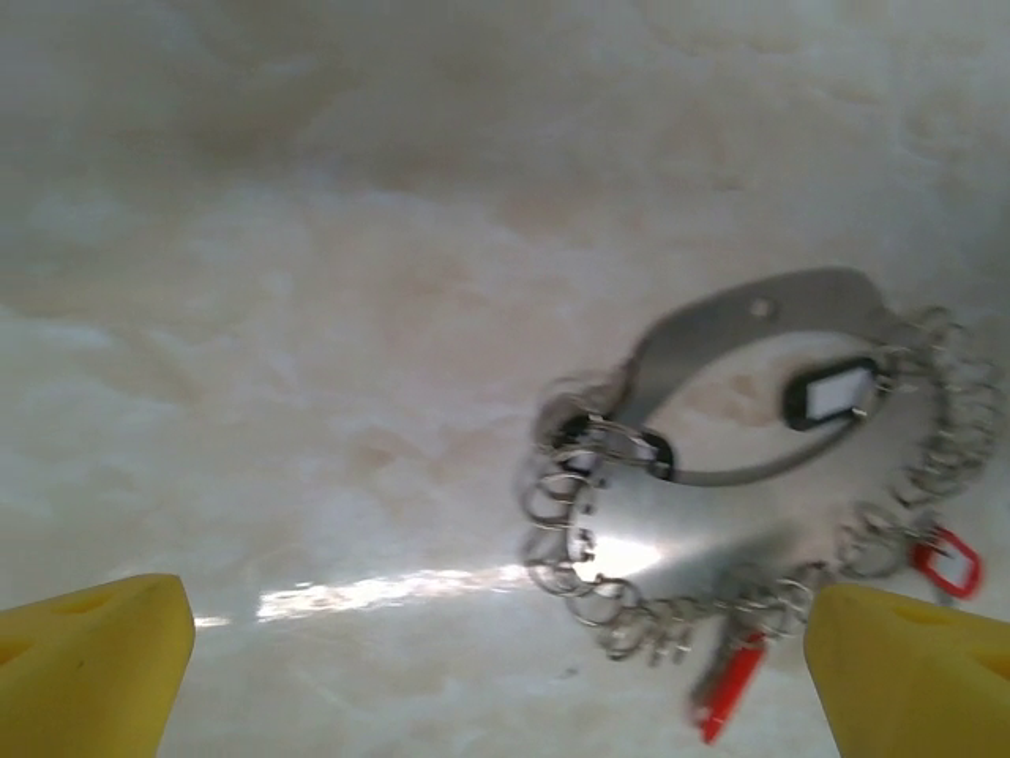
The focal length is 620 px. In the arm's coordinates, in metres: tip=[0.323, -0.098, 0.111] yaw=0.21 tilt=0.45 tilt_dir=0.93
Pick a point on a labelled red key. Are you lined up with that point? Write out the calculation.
Labelled red key: pixel (944, 559)
Going straight down, the gripper lands at: (385, 448)
Offset right in the image: about 0.245 m
Offset up in the image: about -0.070 m
Image right, in the arm's axes = (cos(yaw), sin(yaw)) = (cos(0.21), sin(0.21)) = (0.978, 0.208)
Image up, in the arm's axes = (-sin(yaw), cos(yaw)) = (-0.208, 0.978)
Move = offset right * image right + offset up * image up = 0.245 * (0.978, 0.208) + (-0.070) * (-0.208, 0.978) = (0.254, -0.018) m
Goal = tip + move = (0.323, -0.098) + (0.254, -0.018) = (0.577, -0.116) m
Distance to move = sqrt(0.254^2 + (-0.018)^2) = 0.255 m
Lined up (within 0.02 m)? 0.255 >= 0.02, so no
